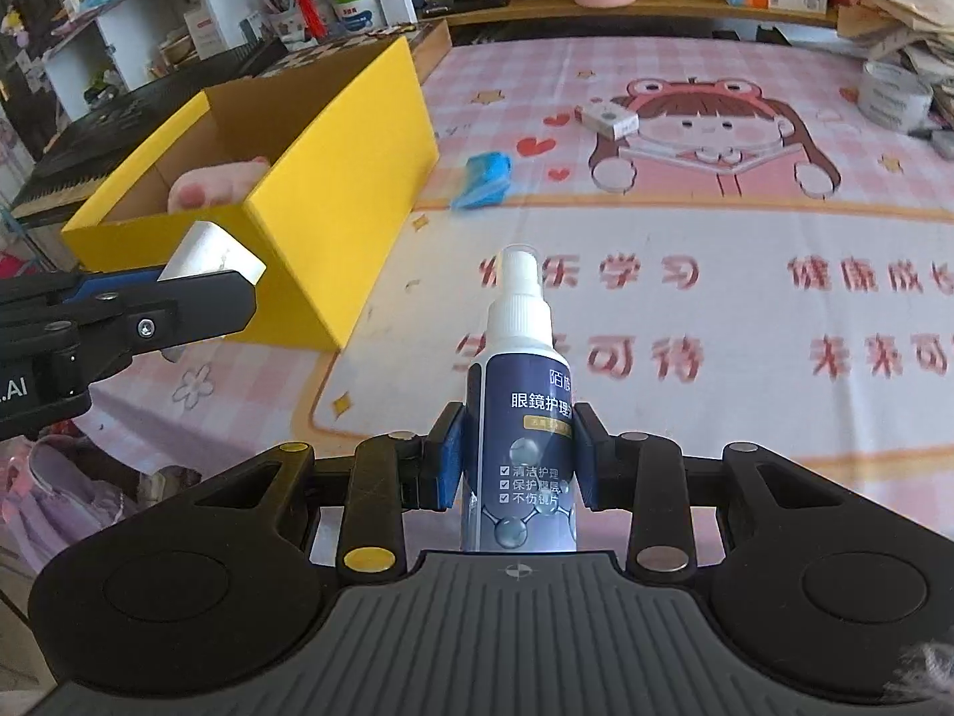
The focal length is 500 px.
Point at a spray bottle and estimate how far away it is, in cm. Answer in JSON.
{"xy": [517, 435], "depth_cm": 11.5}
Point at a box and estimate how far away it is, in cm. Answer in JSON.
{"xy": [342, 128], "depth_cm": 27.6}
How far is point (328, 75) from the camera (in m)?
0.370
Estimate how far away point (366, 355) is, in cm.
28.7
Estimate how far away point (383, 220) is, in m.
0.335
